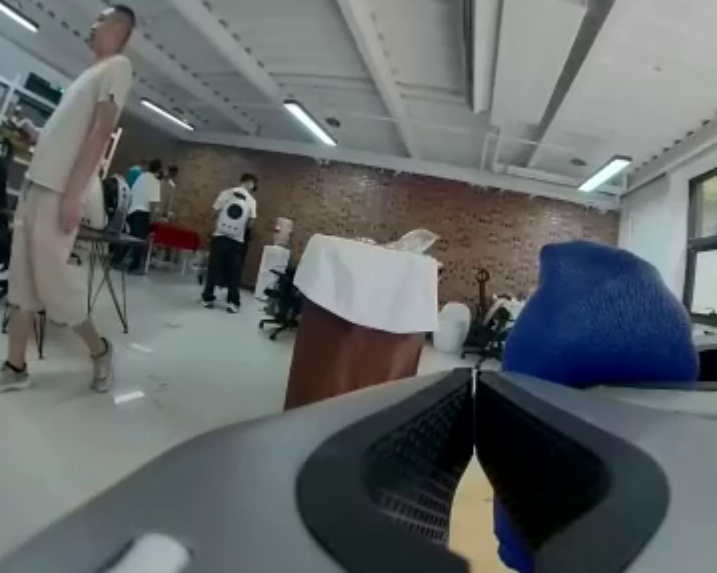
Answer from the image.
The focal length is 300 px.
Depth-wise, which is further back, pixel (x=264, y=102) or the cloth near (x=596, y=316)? Pixel (x=264, y=102)
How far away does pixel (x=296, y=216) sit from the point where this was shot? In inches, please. 195.7 inches
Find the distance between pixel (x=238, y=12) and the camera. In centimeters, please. 224.9 centimeters
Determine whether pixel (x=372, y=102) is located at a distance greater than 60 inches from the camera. Yes
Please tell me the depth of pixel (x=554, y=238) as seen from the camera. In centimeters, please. 365.5 centimeters
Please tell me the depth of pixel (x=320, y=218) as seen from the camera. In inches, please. 190.7 inches
